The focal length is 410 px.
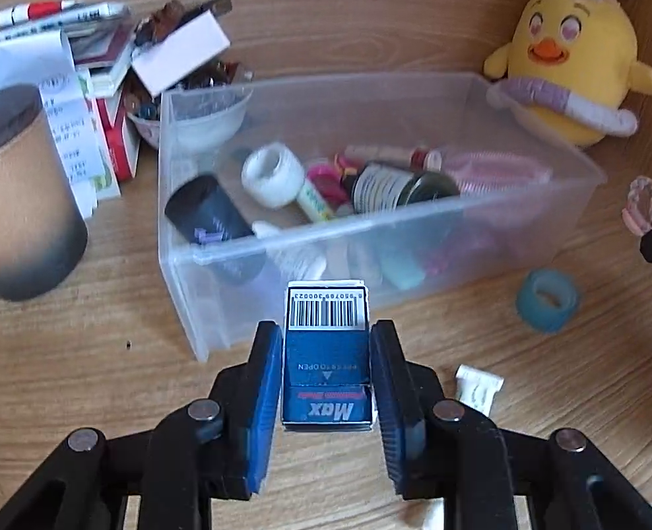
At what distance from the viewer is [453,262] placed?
0.218 metres

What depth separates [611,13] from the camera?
264 millimetres

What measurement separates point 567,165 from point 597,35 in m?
0.176

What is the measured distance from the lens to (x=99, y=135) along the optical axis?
24.7 centimetres

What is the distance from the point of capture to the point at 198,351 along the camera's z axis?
0.193m

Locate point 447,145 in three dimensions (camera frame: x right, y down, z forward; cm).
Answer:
(11.3, -10.9, 35.2)

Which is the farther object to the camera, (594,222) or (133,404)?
(594,222)

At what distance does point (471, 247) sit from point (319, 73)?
10.30 inches

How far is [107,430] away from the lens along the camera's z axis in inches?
6.55

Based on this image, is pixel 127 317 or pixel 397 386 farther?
pixel 127 317

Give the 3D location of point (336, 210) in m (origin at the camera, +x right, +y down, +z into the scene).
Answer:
(0.007, -0.037, 0.279)

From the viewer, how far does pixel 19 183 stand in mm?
167

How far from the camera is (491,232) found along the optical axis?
0.208m

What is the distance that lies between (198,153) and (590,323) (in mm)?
305

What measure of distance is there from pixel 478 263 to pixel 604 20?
29.1cm

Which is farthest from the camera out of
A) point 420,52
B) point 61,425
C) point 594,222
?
point 420,52

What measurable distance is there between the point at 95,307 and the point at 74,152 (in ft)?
0.394

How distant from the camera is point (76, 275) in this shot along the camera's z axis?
23.0 cm

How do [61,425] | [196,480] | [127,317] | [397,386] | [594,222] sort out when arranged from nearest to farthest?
[196,480], [397,386], [61,425], [127,317], [594,222]

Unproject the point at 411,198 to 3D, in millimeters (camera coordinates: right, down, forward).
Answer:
(42, -33, 195)

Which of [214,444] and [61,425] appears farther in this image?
[61,425]

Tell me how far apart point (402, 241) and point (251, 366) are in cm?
10.9

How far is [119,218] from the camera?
27.0 centimetres
